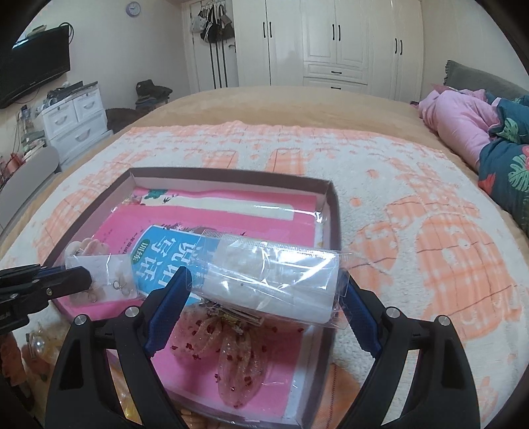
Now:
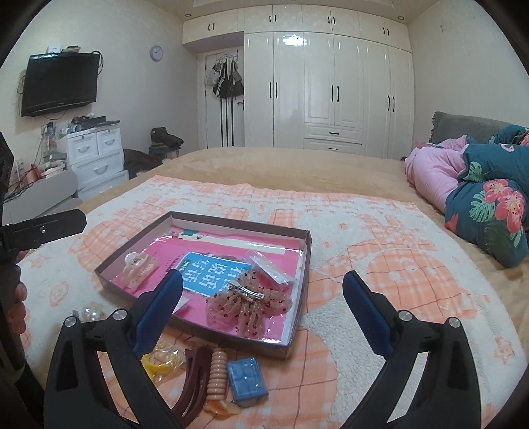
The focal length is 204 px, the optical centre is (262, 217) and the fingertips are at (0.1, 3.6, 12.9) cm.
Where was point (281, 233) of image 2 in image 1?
[287, 185]
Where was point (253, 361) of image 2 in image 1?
out of view
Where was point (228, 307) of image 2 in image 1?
[200, 342]
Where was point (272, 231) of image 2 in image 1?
[274, 182]
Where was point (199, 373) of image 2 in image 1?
out of view
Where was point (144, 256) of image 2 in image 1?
[87, 244]
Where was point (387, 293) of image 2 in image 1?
[443, 285]
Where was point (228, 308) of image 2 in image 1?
[199, 346]
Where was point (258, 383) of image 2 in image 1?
out of view
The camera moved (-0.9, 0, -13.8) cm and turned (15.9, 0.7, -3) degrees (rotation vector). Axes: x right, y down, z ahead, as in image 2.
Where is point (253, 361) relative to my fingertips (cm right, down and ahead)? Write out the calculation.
Same point in image 1: out of view, so can't triangulate
Depth by eye ≈ 15.8 cm
Right of the camera ≈ -0.8 cm
Down from the camera ≈ 13.8 cm
Offset = (right, down, depth) - fingertips = (-0.8, 13.8, 15.8) - (0.1, 3.6, 12.9) = (-0.9, 10.2, 2.9) cm
Would the fingertips close on that exact spot? no
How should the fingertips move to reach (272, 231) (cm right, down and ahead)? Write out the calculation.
Same point in image 1: (274, 182)
Lens distortion: small
Without the rotation = (274, 182) rotated by (-15.9, -0.7, 3) degrees = (272, 240)
Shift in y = 240 - 231 = 9 px, too small to triangulate
Depth by eye ≈ 37.5 cm
Right of the camera = (x - centre x) × depth / focal length = (272 - 262) × 37.5 / 204 = 1.8 cm
Down from the camera = (y - centre y) × depth / focal length = (231 - 217) × 37.5 / 204 = 2.6 cm
Offset = (right, down, depth) - fingertips = (1.8, 2.6, 37.5) - (0.1, 3.6, 12.9) = (1.7, -1.0, 24.6) cm
Would the fingertips close on that exact spot? no
